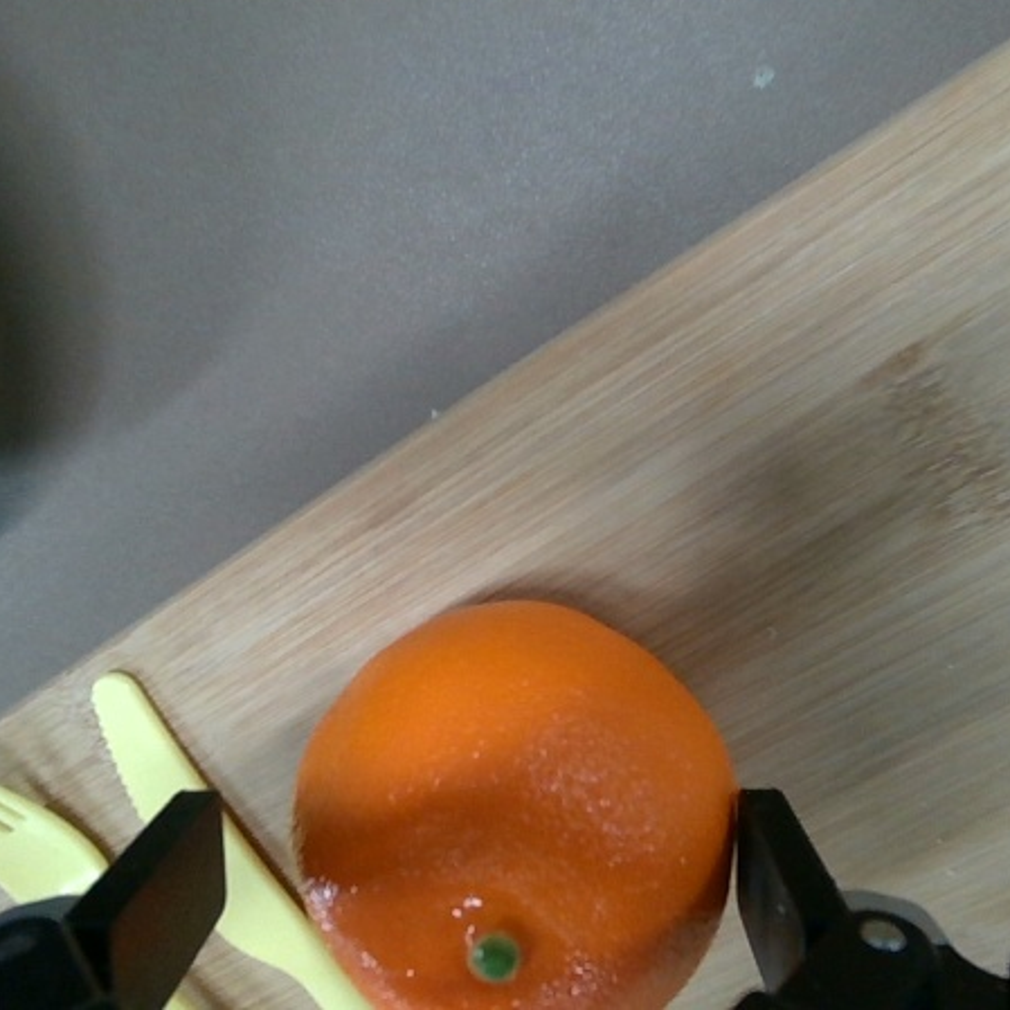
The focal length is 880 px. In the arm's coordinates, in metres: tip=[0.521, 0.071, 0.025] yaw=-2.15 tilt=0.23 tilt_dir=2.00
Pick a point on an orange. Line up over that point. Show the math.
Orange: pixel (518, 786)
Going straight down, the gripper lands at: (483, 809)
Offset right in the picture ≈ 0.011 m
Offset up in the picture ≈ 0.027 m
Picture right, in the arm's axes = (cos(yaw), sin(yaw)) = (cos(-2.15), sin(-2.15)) = (-0.547, -0.837)
Picture up, in the arm's axes = (-sin(yaw), cos(yaw)) = (0.837, -0.547)
Move = offset right × picture right + offset up × picture up = 0.011 × (-0.547, -0.837) + 0.027 × (0.837, -0.547) = (0.017, -0.024) m
Target = tip + move = (0.521, 0.071) + (0.017, -0.024) = (0.538, 0.047) m
Distance to move = √(0.017² + (-0.024)²) = 0.029 m
Lined up before moving (within 0.02 m)? 0.029 ≥ 0.02, so no
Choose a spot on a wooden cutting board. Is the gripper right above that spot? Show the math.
Wooden cutting board: pixel (898, 464)
Going straight down, the gripper lands at: (483, 809)
Offset right in the picture ≈ 0.075 m
Offset up in the picture ≈ 0.062 m
Picture right, in the arm's axes = (cos(yaw), sin(yaw)) = (cos(-2.15), sin(-2.15)) = (-0.547, -0.837)
Picture up, in the arm's axes = (-sin(yaw), cos(yaw)) = (0.837, -0.547)
Move = offset right × picture right + offset up × picture up = 0.075 × (-0.547, -0.837) + 0.062 × (0.837, -0.547) = (0.011, -0.097) m
Target = tip + move = (0.521, 0.071) + (0.011, -0.097) = (0.532, -0.026) m
Distance to move = √(0.011² + (-0.097)²) = 0.098 m
Lined up (within 0.02 m)? 0.098 ≥ 0.02, so no
